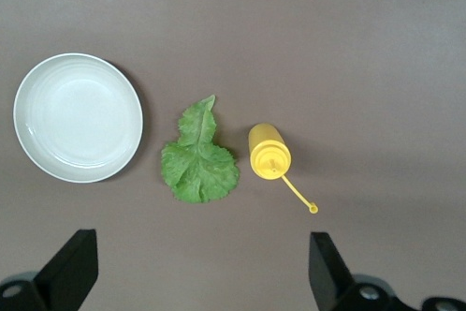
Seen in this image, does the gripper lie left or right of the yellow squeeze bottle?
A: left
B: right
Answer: A
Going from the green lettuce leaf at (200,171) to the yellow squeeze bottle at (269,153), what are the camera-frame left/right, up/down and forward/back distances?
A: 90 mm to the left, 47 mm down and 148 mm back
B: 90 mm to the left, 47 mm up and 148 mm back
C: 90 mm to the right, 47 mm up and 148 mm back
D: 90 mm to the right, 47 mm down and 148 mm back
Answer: C
